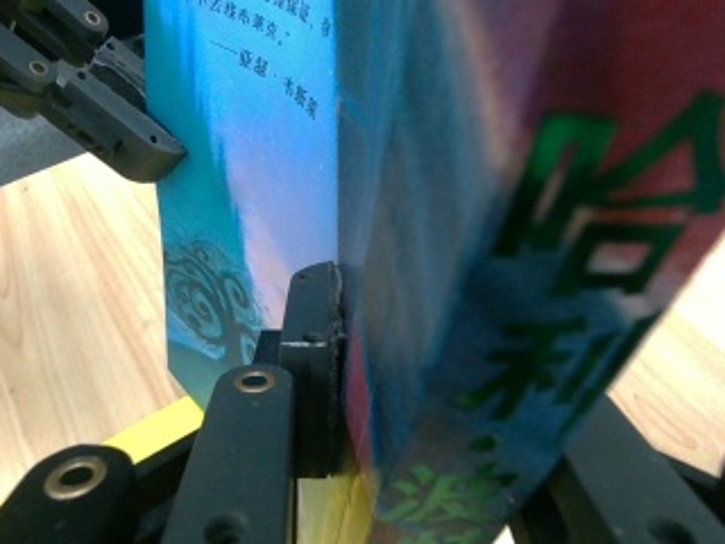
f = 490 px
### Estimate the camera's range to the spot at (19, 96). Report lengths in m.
Roughly 0.138 metres.

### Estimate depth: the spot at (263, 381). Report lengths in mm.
Roughly 75 millimetres.

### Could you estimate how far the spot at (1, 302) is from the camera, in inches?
Roughly 11.6 inches.

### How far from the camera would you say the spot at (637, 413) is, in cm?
Roughly 27.5 centimetres.

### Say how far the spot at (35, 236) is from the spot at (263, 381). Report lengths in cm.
Roughly 32.7 centimetres.

